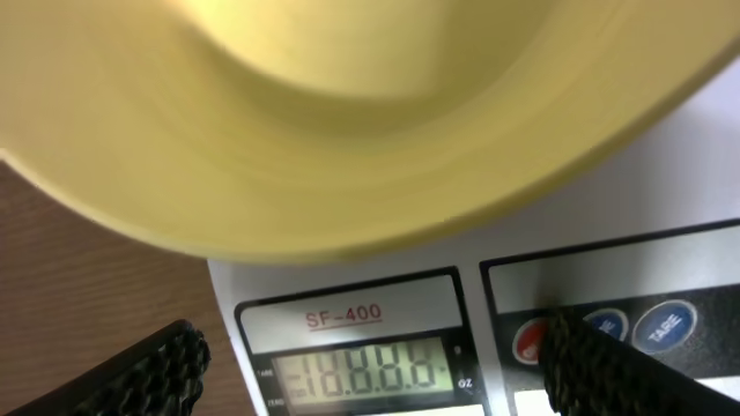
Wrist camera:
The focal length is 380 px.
Check the distance from my fingertips to the blue button near (666, 324). Use cm.
Distance is 7.2 cm.

Please give the horizontal and the vertical move that line up the jaws with the pale yellow round bowl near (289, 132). Use cm.
The move is 1.7 cm left and 5.2 cm up.

Report the distance the pale yellow round bowl lies ahead of the fingertips along the gripper's heading. Use cm.
About 0.8 cm along the axis.

whats the distance to the scale near (394, 334) from the gripper fingers
Use cm.
I estimate 1.2 cm.

